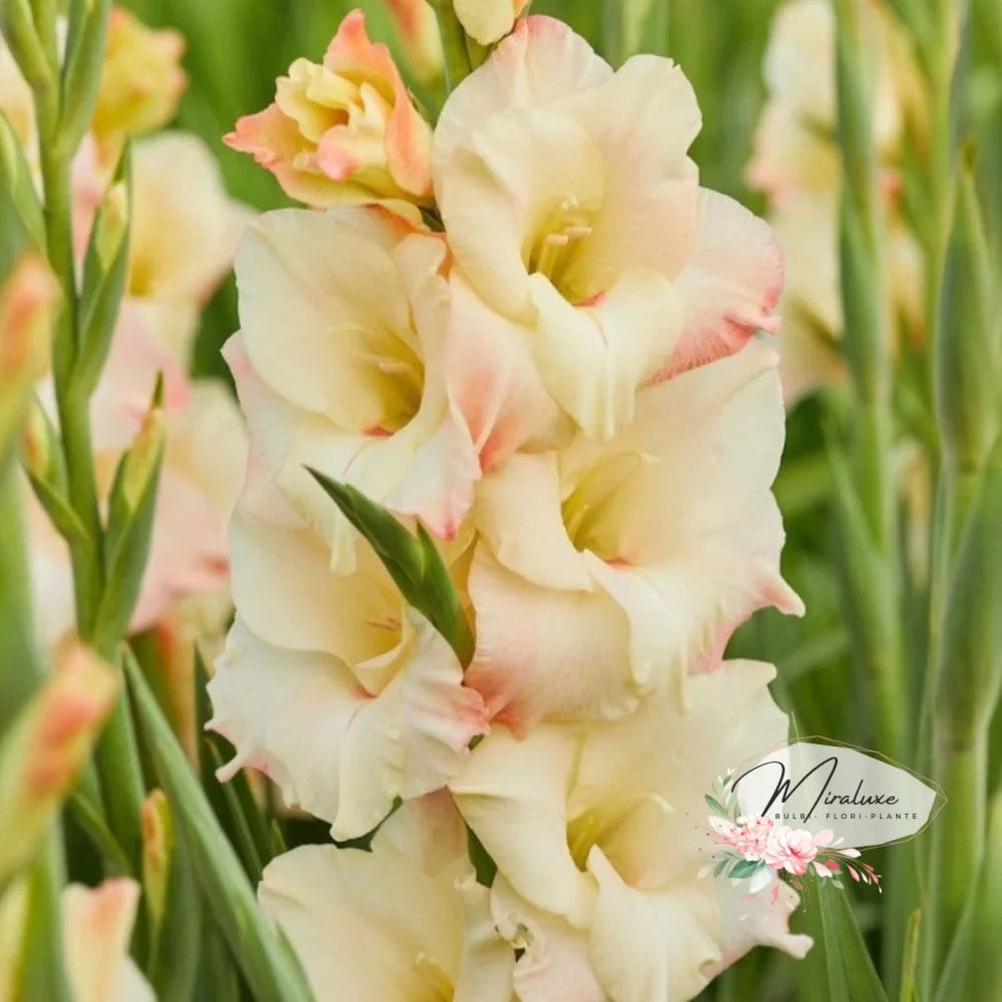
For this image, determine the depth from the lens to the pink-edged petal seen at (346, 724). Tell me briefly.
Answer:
Estimated at 857 millimeters.
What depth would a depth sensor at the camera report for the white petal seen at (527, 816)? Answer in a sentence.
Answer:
It's about 851 millimeters away.
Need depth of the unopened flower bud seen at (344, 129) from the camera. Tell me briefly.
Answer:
Approximately 823 millimeters.
